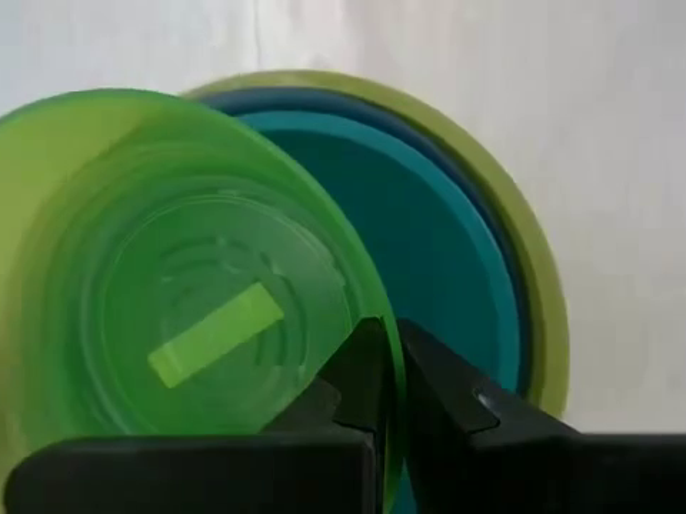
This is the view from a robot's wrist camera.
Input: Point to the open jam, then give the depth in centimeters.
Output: I can't tell, because I don't see any open jam.
Input: Point to a small bright green bowl, then give the depth in centimeters.
Output: 142,313, 13.4 cm
